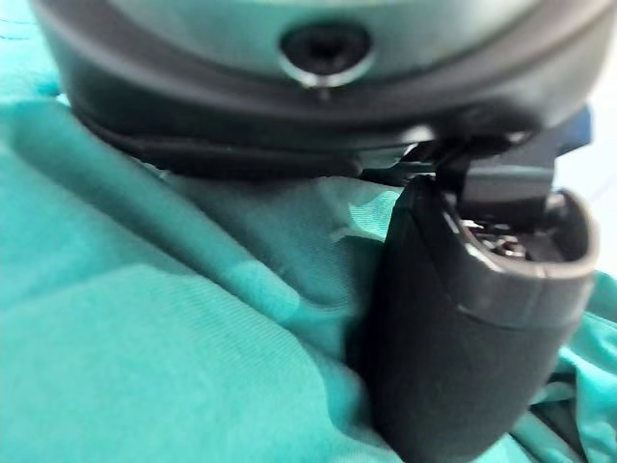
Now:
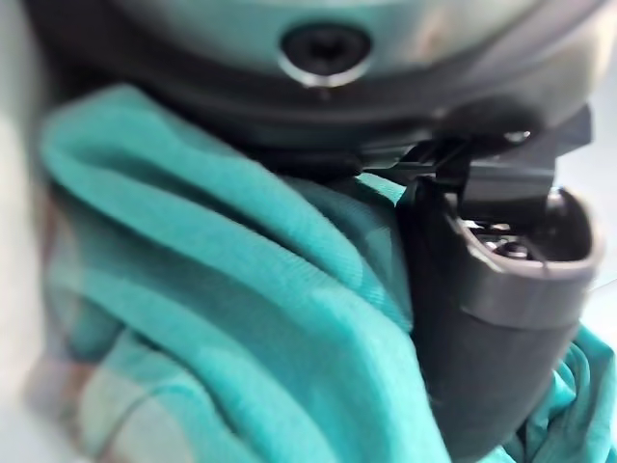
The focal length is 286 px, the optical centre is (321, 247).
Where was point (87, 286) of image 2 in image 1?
out of view
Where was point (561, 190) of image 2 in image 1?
on the gripper
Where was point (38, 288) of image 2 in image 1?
out of view
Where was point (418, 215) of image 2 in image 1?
on the gripper
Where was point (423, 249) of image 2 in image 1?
on the gripper
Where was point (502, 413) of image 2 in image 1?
on the gripper
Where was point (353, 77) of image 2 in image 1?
moved
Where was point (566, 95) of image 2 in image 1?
on the gripper
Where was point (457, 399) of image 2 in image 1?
on the gripper
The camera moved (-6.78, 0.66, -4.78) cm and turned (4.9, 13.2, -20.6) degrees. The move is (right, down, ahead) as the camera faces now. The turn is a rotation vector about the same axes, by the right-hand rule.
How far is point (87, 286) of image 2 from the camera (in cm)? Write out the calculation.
Same point in image 1: out of view, so can't triangulate
Depth by eye: about 5.3 cm
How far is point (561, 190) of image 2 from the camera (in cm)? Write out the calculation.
Same point in image 1: it moves with the camera, so can't triangulate
Depth by eye: about 5.7 cm
